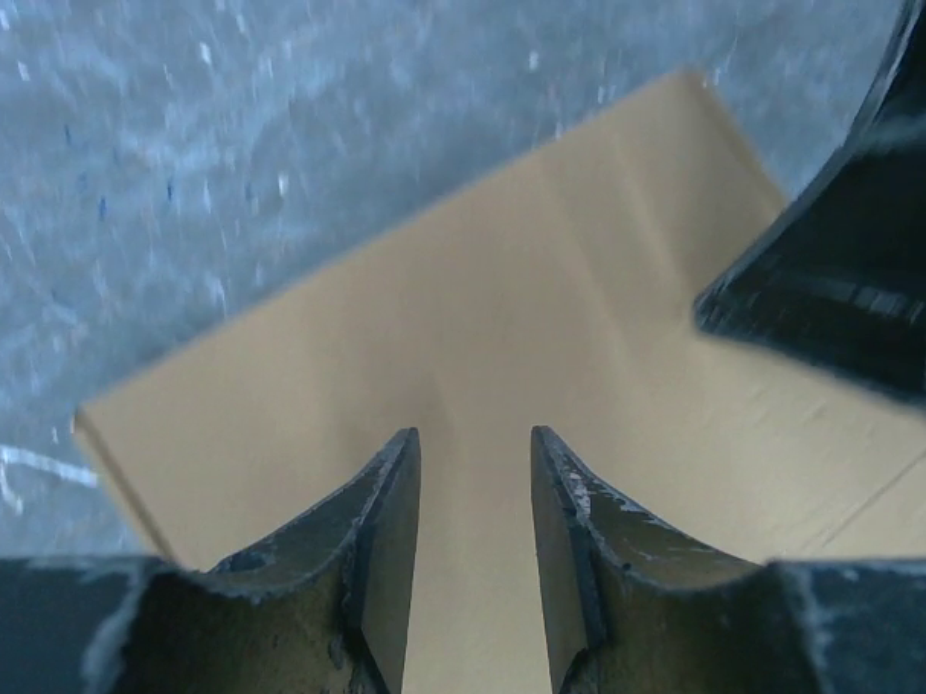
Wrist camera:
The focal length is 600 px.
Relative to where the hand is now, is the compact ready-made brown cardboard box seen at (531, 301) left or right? right
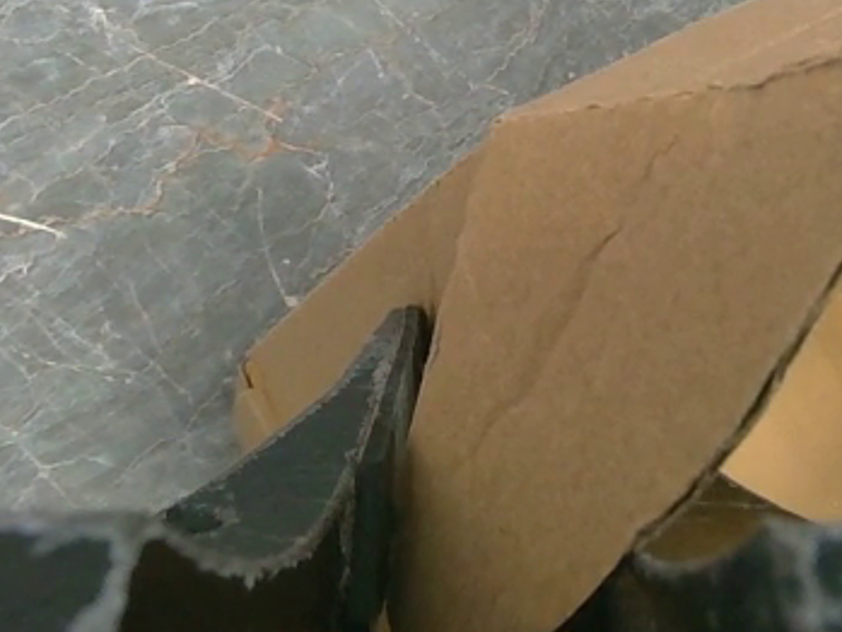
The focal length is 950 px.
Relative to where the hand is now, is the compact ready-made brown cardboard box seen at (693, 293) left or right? right
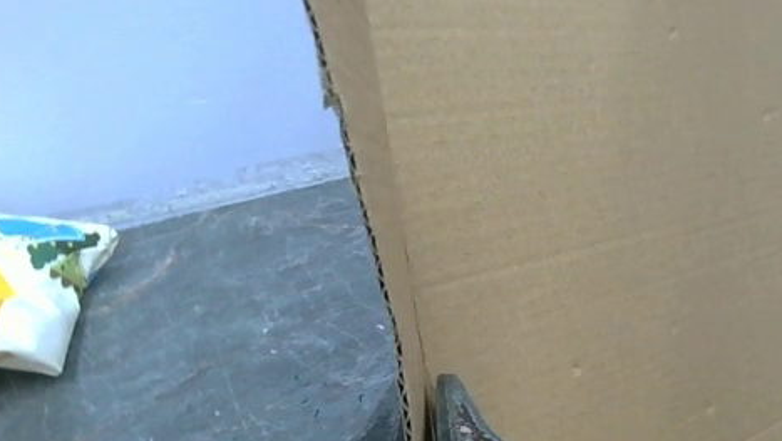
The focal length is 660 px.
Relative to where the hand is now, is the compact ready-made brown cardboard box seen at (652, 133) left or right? right
